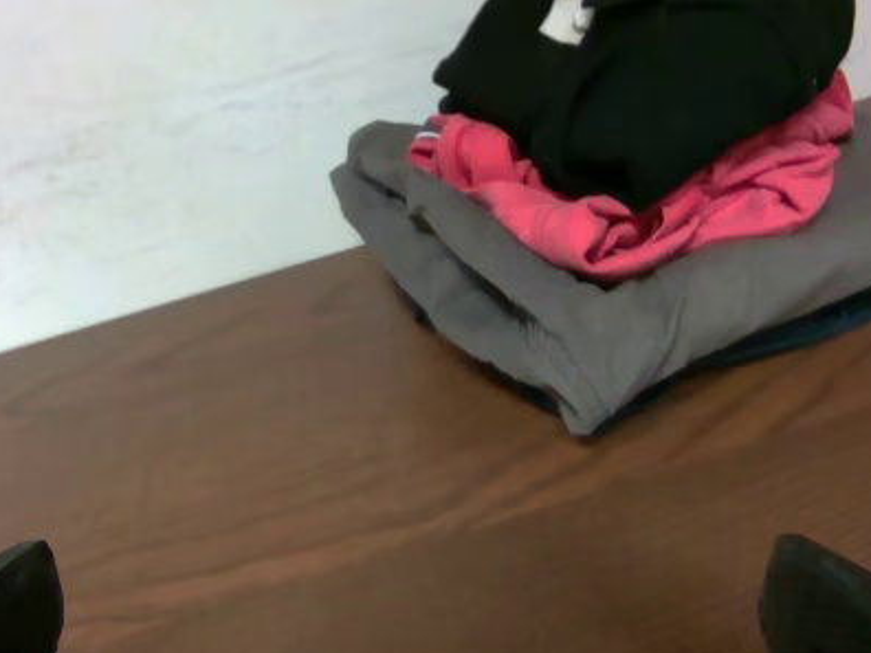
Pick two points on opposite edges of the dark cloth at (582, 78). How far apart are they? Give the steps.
Physical span ≈ 20.7 cm
Edges: (434, 78), (830, 78)
Span in pixels = 830 - 434 = 396 px
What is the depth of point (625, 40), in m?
0.344
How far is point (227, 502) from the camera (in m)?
0.383
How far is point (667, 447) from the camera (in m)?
0.339
